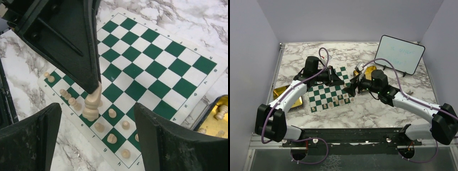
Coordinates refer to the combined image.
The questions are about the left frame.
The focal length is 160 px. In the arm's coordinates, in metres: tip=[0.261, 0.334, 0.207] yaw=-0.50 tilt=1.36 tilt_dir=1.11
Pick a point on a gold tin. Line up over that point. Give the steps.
Gold tin: pixel (226, 128)
Going straight down, the gripper lands at: (97, 107)
Offset right in the image: about 0.202 m
Offset up in the image: about 0.007 m, ignoring height (the point only appears below the landing spot because of the viewpoint)
Image right, in the arm's axes = (cos(yaw), sin(yaw)) = (cos(-0.50), sin(-0.50)) = (0.878, -0.479)
Image up, in the arm's axes = (-sin(yaw), cos(yaw)) = (0.479, 0.878)
Move = offset right * image right + offset up * image up = 0.202 * (0.878, -0.479) + 0.007 * (0.479, 0.878) = (0.181, -0.091) m
Target = tip + move = (0.261, 0.334) + (0.181, -0.091) = (0.442, 0.243) m
Distance to move = sqrt(0.181^2 + (-0.091)^2) = 0.203 m
Lined up already (within 0.02 m)? 0.203 >= 0.02, so no
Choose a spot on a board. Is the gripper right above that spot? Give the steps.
Board: pixel (160, 60)
Going straight down, the gripper lands at: (97, 107)
Offset right in the image: about 0.114 m
Offset up in the image: about 0.172 m
Image right, in the arm's axes = (cos(yaw), sin(yaw)) = (cos(-0.50), sin(-0.50)) = (0.878, -0.479)
Image up, in the arm's axes = (-sin(yaw), cos(yaw)) = (0.479, 0.878)
Move = offset right * image right + offset up * image up = 0.114 * (0.878, -0.479) + 0.172 * (0.479, 0.878) = (0.182, 0.096) m
Target = tip + move = (0.261, 0.334) + (0.182, 0.096) = (0.443, 0.430) m
Distance to move = sqrt(0.182^2 + 0.096^2) = 0.206 m
Lined up (within 0.02 m)? 0.206 >= 0.02, so no
